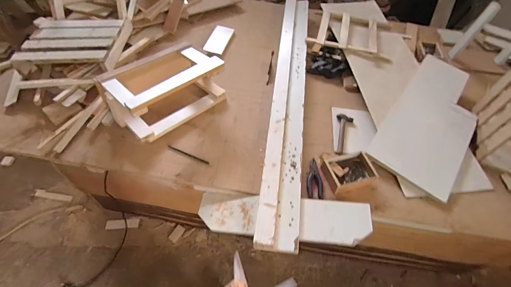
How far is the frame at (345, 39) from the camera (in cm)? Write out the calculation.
Opposite edges: (310, 49), (391, 60)
Real size parallel to the image plane ≈ 38.1 cm
Size in the image = √((391 − 310)² + (60 − 49)²) = 82 px
Focal length ≈ 270 px
Depth = focal length × real size / size in the image = 270 × 38.1 / 82 = 125.5 cm
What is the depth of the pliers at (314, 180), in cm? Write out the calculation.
Opposite edges: (313, 158), (313, 198)
Real size parallel to the image plane ≈ 12.7 cm
Size in the image = 198 − 158 = 40 px
Depth = focal length × real size / size in the image = 270 × 12.7 / 40 = 85.7 cm
